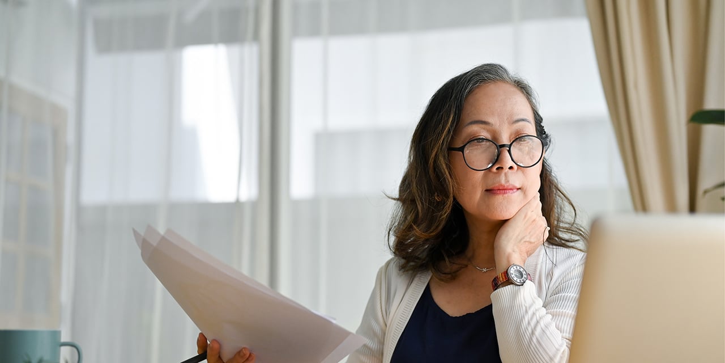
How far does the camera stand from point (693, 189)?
93.9 inches

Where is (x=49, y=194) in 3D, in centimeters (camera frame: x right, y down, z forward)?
(-142, 6, 300)

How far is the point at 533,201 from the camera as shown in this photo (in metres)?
1.40

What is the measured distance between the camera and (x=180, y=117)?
118 inches

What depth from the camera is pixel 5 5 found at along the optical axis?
10.1 ft

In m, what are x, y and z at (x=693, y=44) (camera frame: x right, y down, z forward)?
(1.22, -0.50, 2.44)

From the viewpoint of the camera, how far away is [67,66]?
3.10 m

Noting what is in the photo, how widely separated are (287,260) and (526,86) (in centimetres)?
157

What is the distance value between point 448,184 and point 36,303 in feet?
7.48

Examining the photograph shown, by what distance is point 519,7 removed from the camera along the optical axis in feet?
8.84

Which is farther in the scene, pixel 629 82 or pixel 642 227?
pixel 629 82

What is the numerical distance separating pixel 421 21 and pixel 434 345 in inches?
69.1

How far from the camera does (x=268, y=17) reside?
9.77 ft

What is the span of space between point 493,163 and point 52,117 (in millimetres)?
2407

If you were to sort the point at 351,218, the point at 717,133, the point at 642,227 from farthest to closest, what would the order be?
the point at 351,218 > the point at 717,133 > the point at 642,227

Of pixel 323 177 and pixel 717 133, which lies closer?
pixel 717 133

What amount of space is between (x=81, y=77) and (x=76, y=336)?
1196 millimetres

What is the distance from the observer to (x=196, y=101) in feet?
9.81

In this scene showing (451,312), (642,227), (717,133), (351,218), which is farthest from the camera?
(351,218)

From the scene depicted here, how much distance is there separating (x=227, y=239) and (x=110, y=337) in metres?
0.69

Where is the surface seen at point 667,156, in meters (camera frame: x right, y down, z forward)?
(1.11, -0.09, 2.40)

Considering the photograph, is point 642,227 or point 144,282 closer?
point 642,227

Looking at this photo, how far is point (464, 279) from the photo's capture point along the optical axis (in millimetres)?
1501
